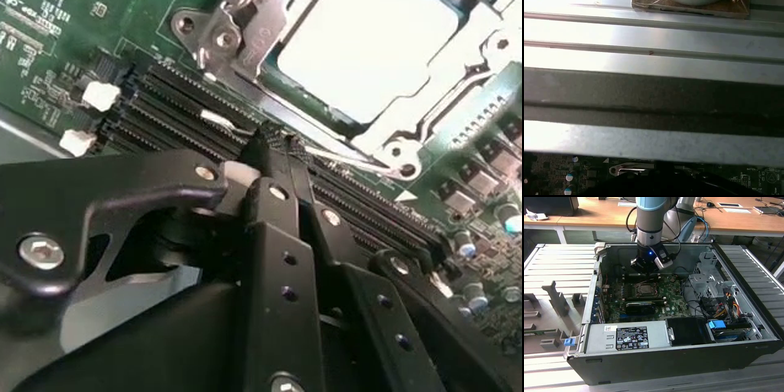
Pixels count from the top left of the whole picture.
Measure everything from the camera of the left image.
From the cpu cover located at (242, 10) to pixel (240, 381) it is 4 in.
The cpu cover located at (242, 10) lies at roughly 6 in from the camera.
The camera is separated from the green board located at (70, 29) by 6 in.
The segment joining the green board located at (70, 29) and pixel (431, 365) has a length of 6 in.
